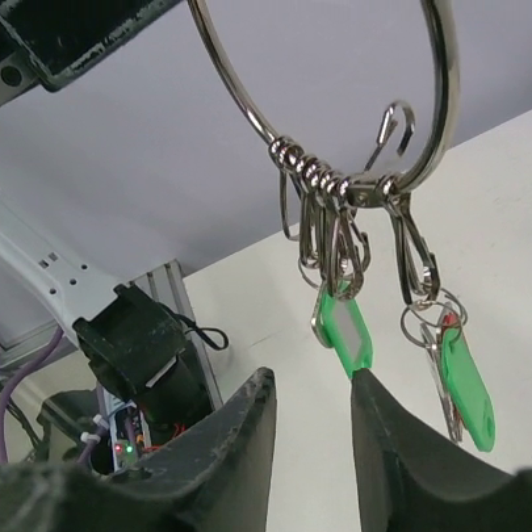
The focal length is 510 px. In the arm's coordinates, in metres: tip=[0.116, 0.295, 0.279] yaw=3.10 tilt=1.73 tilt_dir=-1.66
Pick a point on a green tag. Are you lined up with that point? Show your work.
Green tag: at (340, 322)
Going straight down, the gripper lands: below the picture
Gap right in the picture ~ 0.010 m
Gap up in the picture ~ 0.013 m
Picture right, in the arm's axes = (cos(yaw), sin(yaw)) = (cos(3.10), sin(3.10)) = (-0.999, 0.042)
Picture up, in the arm's axes = (-sin(yaw), cos(yaw)) = (-0.042, -0.999)
Move = gap right * picture right + gap up * picture up = 0.010 * (-0.999, 0.042) + 0.013 * (-0.042, -0.999) = (-0.011, -0.013) m
Target = tip + move = (0.116, 0.295) + (-0.011, -0.013) = (0.105, 0.282) m
Length of the move = sqrt((-0.011)**2 + (-0.013)**2) = 0.017 m
Lined up (within 0.02 m)? 0.017 < 0.02, so yes
